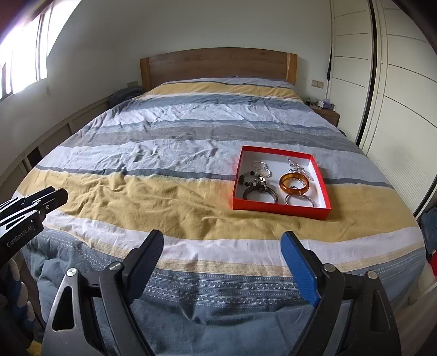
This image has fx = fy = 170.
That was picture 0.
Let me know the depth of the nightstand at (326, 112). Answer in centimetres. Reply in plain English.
Estimated at 146 cm.
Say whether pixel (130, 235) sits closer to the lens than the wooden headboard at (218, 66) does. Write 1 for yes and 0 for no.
1
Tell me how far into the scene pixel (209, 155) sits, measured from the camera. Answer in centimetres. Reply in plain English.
49 cm, roughly.
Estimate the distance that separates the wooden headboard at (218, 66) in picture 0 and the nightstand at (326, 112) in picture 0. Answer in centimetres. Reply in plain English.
Around 130 cm, point to point.
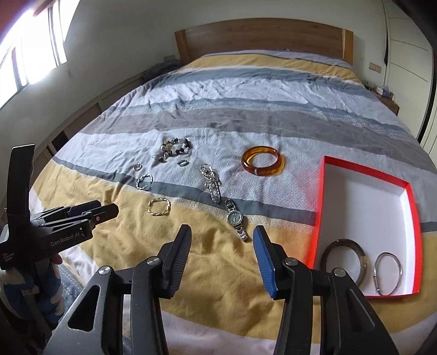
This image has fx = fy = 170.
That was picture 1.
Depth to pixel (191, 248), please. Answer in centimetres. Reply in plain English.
Around 21 cm.
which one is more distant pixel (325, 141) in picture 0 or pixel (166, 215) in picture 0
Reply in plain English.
Probably pixel (325, 141) in picture 0.
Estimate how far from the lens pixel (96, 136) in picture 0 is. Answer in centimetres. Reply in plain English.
Looks like 69 cm.
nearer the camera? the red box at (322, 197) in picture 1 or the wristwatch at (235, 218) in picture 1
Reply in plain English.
The red box is closer to the camera.
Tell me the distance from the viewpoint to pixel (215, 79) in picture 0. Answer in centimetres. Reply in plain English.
Pixel (215, 79) in picture 0 sits about 142 cm away.
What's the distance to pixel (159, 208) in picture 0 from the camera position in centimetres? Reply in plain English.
33 cm, roughly.
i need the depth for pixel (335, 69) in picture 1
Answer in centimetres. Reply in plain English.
Pixel (335, 69) in picture 1 sits about 84 cm away.
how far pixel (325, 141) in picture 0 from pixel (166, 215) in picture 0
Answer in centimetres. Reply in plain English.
roughly 64 cm
